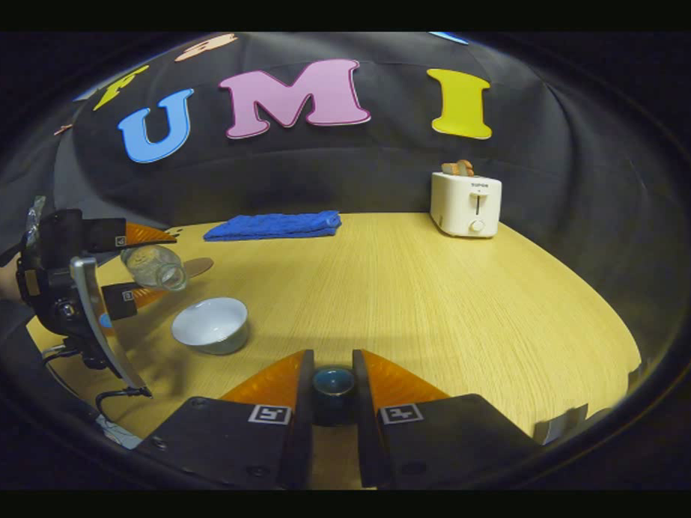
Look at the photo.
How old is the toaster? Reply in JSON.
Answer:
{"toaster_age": null, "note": "can't tell from the photo"}
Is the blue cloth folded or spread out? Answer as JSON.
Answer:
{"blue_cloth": "folded"}
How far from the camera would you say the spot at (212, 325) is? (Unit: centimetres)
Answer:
23.2 centimeters
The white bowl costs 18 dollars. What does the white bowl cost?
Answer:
The white bowl costs 18 dollars.
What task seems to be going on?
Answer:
Handling tableware with two grippers
